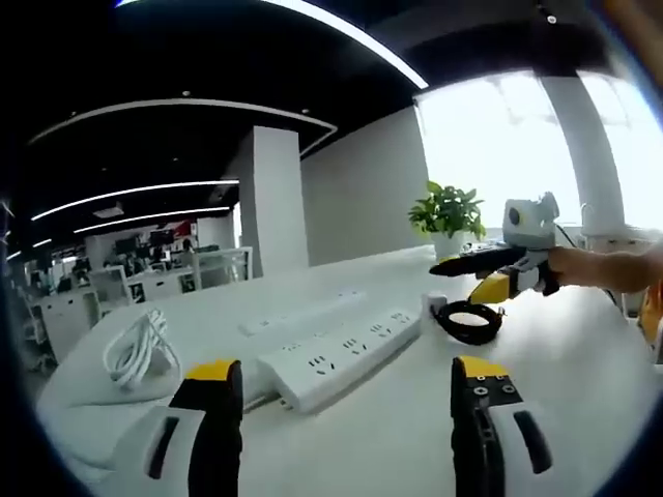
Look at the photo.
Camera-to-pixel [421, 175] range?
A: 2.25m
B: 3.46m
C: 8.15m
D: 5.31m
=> A
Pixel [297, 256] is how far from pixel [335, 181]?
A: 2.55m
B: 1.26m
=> B
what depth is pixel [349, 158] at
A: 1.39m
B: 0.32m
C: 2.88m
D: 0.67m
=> C
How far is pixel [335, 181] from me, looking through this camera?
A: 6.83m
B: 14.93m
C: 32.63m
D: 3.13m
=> D
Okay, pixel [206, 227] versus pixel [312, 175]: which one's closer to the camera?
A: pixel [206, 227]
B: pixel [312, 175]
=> B
